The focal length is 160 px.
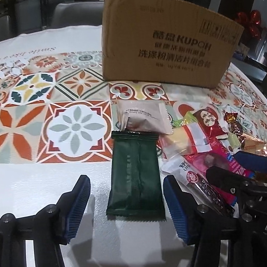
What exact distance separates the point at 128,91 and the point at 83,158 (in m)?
0.132

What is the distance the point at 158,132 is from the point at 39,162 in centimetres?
13.7

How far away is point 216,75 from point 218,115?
87 millimetres

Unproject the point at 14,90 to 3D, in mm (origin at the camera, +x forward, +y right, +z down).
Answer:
(212, -205, -77)

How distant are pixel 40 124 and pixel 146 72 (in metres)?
0.179

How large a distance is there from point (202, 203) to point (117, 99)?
17.4 cm

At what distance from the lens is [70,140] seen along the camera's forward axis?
0.169m

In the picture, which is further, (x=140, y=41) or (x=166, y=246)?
(x=140, y=41)

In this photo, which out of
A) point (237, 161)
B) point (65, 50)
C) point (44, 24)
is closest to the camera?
point (237, 161)

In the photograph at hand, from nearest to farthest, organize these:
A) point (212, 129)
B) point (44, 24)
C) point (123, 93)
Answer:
point (212, 129)
point (123, 93)
point (44, 24)

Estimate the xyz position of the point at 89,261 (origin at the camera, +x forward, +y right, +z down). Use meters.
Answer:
(0.096, -0.036, 0.106)

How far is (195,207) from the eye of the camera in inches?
3.07

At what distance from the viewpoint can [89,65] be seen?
0.924ft

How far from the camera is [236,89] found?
0.330m

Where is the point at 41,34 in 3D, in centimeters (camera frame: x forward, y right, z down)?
(42.7, -33.1, -37.1)

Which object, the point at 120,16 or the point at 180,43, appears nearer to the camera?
the point at 120,16

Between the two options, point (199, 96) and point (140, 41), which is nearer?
point (140, 41)

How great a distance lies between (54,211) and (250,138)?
25.1cm

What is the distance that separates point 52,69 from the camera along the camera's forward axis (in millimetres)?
261

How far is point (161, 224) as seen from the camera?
5.00 inches

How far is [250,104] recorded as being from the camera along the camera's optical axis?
29.9cm

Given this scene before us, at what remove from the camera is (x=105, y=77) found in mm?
242

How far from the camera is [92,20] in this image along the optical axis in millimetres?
517
